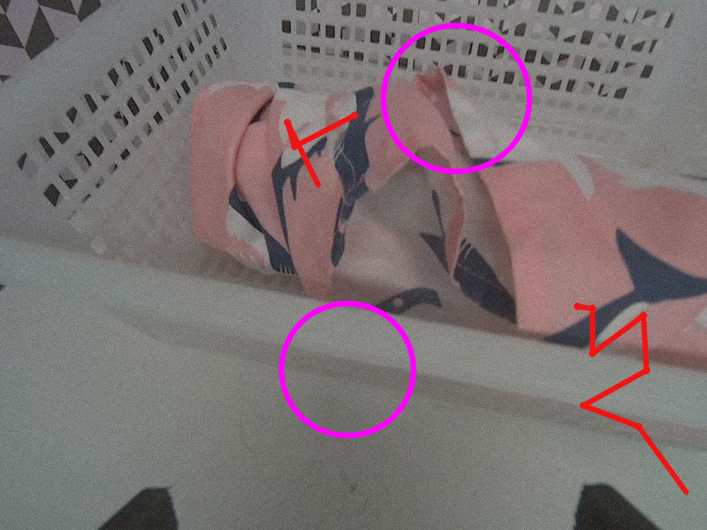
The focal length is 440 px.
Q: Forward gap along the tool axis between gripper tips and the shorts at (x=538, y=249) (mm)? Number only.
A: 69
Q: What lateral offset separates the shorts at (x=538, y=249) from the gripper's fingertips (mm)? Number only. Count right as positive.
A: 68
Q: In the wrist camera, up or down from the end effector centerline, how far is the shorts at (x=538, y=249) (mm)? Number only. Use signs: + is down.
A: -17
